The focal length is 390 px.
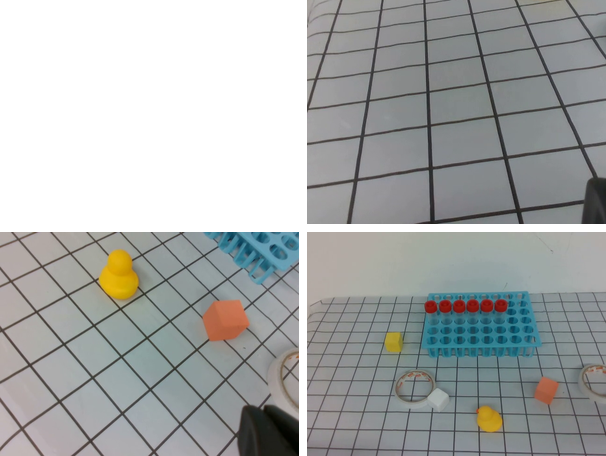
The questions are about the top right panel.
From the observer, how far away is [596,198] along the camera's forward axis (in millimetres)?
102

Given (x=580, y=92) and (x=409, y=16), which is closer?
(x=580, y=92)

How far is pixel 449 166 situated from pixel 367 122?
87 mm

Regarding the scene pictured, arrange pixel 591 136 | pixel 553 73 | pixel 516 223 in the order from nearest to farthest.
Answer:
pixel 516 223 < pixel 591 136 < pixel 553 73

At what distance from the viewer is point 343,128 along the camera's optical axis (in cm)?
31.9

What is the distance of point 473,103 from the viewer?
325 mm

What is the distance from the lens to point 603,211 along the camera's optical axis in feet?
0.304

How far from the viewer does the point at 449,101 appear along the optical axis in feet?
1.085

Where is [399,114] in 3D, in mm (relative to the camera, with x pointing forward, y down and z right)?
(324, 2, -46)

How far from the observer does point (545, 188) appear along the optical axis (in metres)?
0.250

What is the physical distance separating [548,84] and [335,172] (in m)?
0.183

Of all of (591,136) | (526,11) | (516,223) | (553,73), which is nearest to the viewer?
(516,223)

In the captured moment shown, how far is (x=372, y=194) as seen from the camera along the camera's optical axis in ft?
0.863

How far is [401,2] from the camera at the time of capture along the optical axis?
49.3 centimetres

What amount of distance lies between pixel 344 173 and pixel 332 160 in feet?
0.058

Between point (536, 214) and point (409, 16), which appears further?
point (409, 16)

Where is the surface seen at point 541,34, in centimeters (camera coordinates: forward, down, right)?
(39.8, -7.9, 8.6)

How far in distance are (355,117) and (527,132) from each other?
0.460ft

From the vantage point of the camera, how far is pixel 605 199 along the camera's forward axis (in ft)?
0.316

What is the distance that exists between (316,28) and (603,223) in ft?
1.436

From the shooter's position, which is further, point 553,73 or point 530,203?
point 553,73

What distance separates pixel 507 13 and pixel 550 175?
0.785 feet

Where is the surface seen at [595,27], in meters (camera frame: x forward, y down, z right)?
(0.396, -0.085, 0.140)
